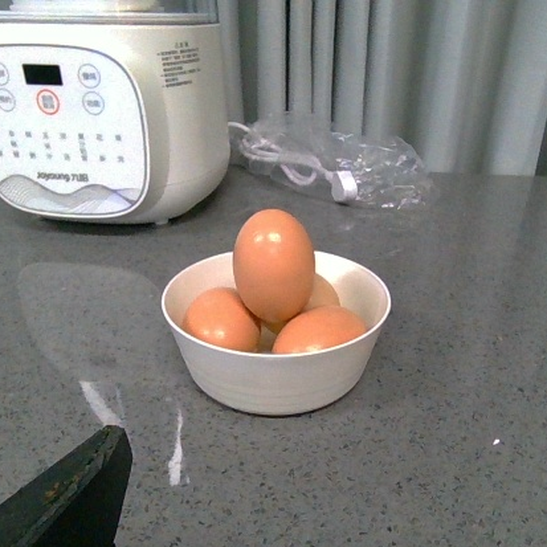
**Question:** how far left-right is the white bowl at (276, 375) relative to the hand
Give it in inches.
**Answer:** Estimate: 0.6 inches to the left.

**Question:** What's the approach distance from the fingertips to the white bowl at (276, 375) in inches?
**Answer:** 4.7 inches forward.

